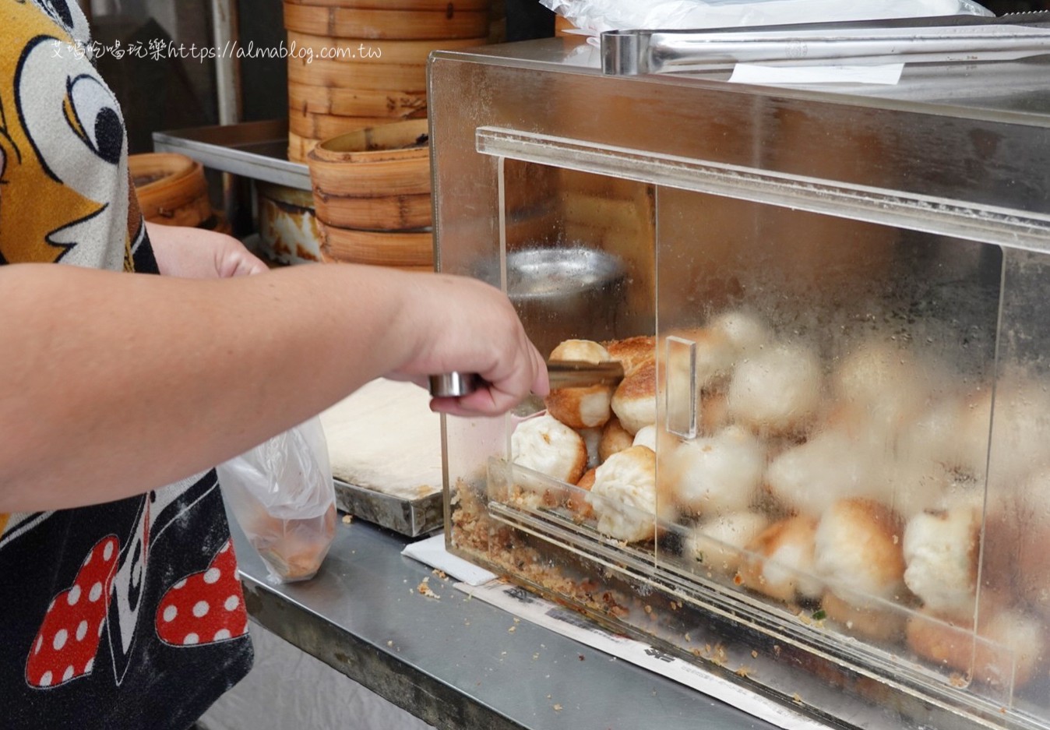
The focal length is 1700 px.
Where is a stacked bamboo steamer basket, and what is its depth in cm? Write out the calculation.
Pixel: (375, 195)
Edge pixels: (370, 127), (381, 265)
Apparent size = √((381 − 370)² + (265 − 127)²) = 138 px
Actual size ≈ 16.1 cm
Distance from the camera = focal length × actual size ÷ apparent size = 1700 × 16.1 ÷ 138 = 198.3 cm
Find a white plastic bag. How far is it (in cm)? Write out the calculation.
Pixel: (283, 501)
Edge pixels: (280, 434), (292, 581)
Apparent size = √((292 − 280)² + (581 − 434)²) = 147 px
Actual size ≈ 13.8 cm
Distance from the camera = focal length × actual size ÷ apparent size = 1700 × 13.8 ÷ 147 = 159.6 cm
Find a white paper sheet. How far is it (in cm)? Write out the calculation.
Pixel: (817, 74)
Edge pixels: (729, 78), (903, 69)
Apparent size = √((903 − 729)² + (78 − 69)²) = 174 px
Actual size ≈ 13.1 cm
Distance from the camera = focal length × actual size ÷ apparent size = 1700 × 13.1 ÷ 174 = 128.0 cm
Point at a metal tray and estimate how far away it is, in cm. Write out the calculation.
Pixel: (240, 151)
Edge pixels: (153, 132), (308, 168)
Apparent size = √((308 − 153)² + (168 − 132)²) = 159 px
Actual size ≈ 23.7 cm
Distance from the camera = focal length × actual size ÷ apparent size = 1700 × 23.7 ÷ 159 = 253.4 cm
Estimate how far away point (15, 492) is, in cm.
109.2
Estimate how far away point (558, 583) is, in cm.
152.0
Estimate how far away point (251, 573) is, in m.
1.62
